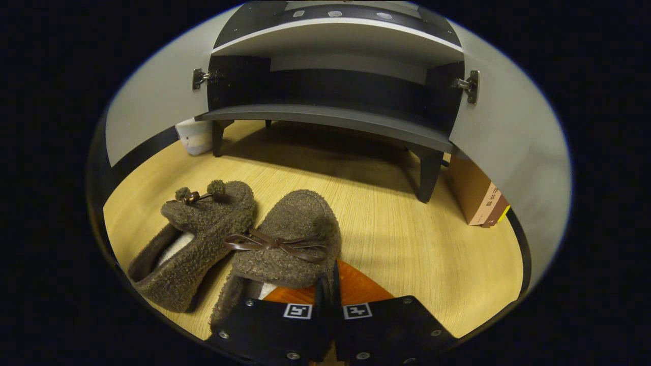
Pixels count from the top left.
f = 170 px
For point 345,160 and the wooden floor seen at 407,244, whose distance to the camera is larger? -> Point 345,160
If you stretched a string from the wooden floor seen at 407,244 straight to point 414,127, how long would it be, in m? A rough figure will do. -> 0.18 m
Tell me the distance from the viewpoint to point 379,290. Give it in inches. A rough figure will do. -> 3 in
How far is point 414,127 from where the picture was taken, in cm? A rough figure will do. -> 19 cm
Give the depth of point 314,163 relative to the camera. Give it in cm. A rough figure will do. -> 32 cm
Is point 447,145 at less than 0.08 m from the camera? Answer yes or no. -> No
